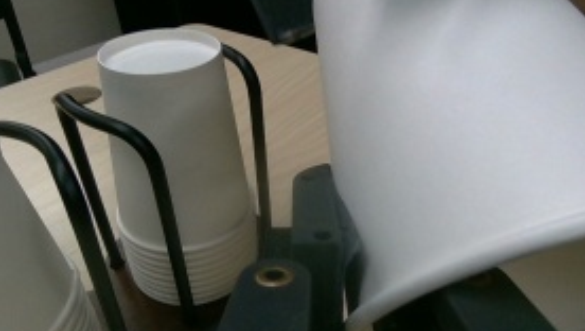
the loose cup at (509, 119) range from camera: 2.8in
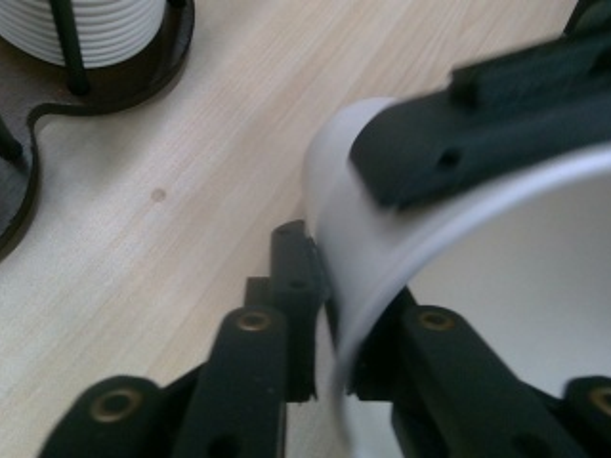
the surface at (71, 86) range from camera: 6.4in
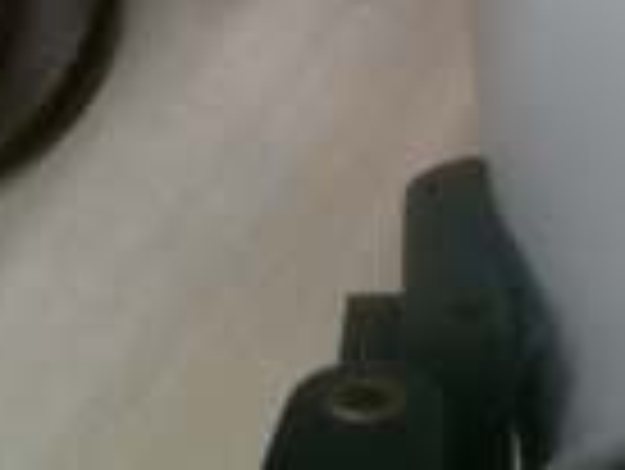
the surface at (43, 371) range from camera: 7.5in
